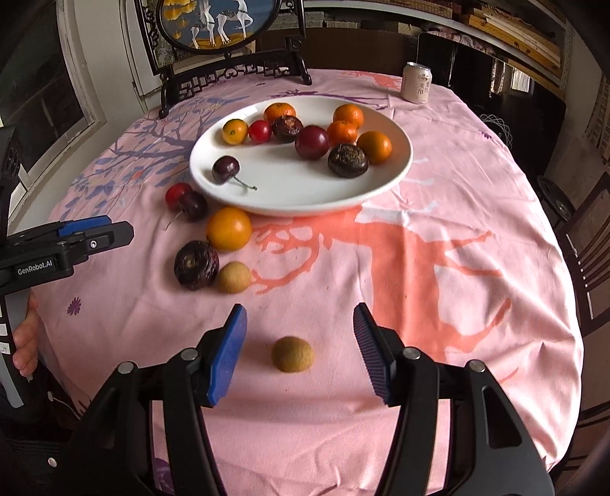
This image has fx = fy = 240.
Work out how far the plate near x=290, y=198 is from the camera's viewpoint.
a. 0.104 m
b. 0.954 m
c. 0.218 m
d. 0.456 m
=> c
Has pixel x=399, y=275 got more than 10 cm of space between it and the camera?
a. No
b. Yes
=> b
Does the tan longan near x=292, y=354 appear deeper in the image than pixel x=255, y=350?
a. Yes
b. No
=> b
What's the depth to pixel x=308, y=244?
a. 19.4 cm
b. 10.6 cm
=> a
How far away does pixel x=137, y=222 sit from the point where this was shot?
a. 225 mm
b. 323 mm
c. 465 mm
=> a
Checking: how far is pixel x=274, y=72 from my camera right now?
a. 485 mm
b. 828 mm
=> a
